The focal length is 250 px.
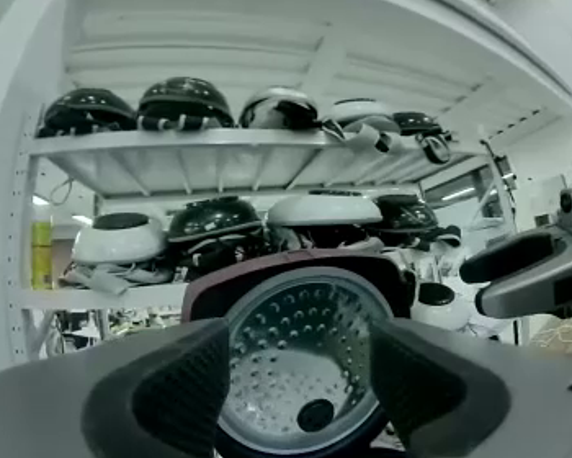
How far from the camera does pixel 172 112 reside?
60.0 centimetres

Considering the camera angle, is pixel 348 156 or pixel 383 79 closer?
pixel 348 156

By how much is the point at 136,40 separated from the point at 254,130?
1317 mm

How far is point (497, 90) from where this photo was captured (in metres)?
1.862

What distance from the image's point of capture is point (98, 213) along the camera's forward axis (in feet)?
3.427

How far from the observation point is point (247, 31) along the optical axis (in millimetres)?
1287

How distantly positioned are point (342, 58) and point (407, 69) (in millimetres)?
786

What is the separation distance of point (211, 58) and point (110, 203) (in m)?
1.185

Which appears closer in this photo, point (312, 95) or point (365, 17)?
point (365, 17)

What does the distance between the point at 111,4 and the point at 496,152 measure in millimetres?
2036

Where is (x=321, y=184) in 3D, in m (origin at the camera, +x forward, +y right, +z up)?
(1.378, 0.200, 0.255)

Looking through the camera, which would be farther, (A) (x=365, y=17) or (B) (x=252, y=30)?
(B) (x=252, y=30)

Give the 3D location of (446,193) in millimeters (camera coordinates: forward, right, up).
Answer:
(4969, 3668, 733)

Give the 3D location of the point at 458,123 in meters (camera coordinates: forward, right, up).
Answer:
(2.702, 2.324, 1.373)

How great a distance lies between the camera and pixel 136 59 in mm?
1317

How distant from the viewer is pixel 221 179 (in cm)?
107.1

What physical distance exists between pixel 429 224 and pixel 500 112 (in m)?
3.330

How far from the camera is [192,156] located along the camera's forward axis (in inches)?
30.80

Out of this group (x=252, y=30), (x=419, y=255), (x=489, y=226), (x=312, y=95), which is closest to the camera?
(x=419, y=255)

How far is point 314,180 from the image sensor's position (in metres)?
1.292

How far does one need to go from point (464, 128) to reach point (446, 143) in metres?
2.967

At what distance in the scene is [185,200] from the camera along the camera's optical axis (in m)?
1.177

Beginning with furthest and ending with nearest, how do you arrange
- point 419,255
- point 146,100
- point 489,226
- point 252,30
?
point 252,30 → point 489,226 → point 419,255 → point 146,100
